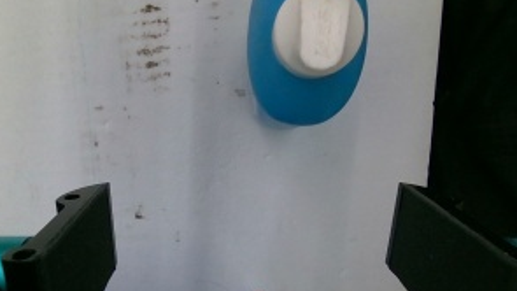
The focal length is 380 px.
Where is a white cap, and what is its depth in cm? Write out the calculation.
Position in the image: (318, 25)
Edges: (274, 33), (363, 33)
Apparent span = 363 - 274 = 89 px
Physical span ≈ 3.3 cm
Depth = focal length × physical span / apparent span = 380 × 3.3 / 89 = 14.1 cm
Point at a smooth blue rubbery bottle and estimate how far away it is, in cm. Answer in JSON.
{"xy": [305, 63], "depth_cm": 13.4}
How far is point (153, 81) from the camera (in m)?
0.332
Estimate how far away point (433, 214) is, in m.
0.090
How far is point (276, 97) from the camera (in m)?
0.170
